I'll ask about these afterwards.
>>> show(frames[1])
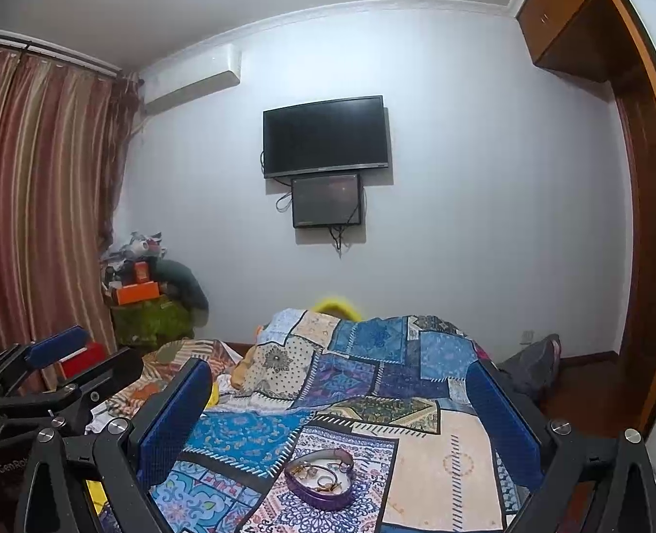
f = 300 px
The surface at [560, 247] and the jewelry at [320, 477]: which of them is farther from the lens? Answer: It's the surface at [560, 247].
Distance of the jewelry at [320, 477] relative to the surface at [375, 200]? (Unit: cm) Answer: Around 149 centimeters.
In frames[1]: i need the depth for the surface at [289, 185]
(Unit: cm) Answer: 175 centimeters from the camera.
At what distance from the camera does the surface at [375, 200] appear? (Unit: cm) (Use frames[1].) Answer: The depth is 165 centimeters.
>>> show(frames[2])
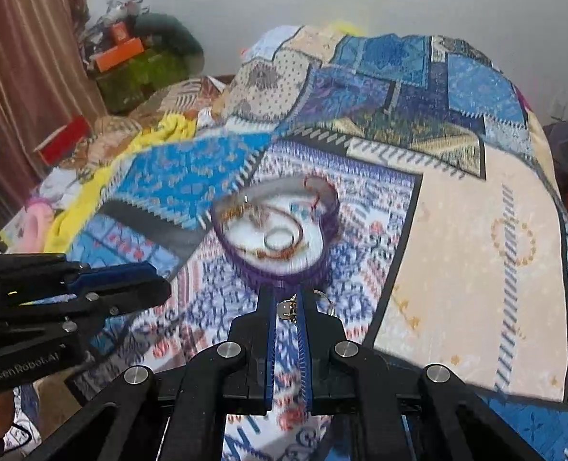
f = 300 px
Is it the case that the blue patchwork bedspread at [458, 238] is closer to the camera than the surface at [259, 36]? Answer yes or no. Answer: Yes
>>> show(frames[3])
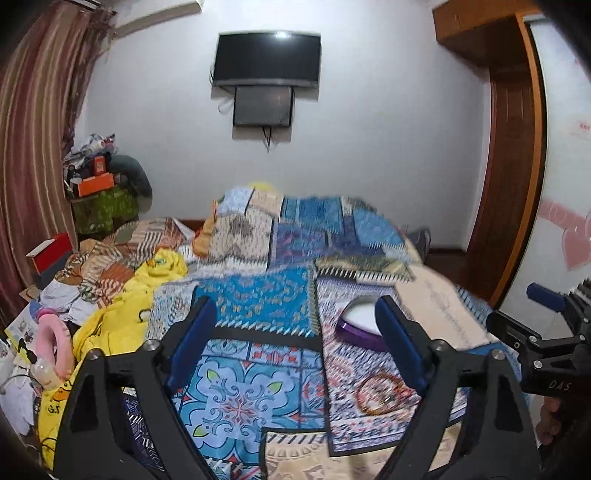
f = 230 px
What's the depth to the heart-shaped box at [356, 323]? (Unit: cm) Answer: Somewhere near 30 centimeters.
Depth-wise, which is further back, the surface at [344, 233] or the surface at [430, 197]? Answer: The more distant is the surface at [430, 197].
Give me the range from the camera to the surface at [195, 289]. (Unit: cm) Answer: Depth: 38 centimeters.
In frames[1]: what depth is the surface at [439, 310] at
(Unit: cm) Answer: About 165 centimeters.
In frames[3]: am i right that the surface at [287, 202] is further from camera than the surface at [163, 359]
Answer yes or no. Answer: Yes
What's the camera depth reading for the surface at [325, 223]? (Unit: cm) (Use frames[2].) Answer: 22 centimeters or so.
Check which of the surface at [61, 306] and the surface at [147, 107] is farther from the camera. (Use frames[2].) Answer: The more distant is the surface at [147, 107].
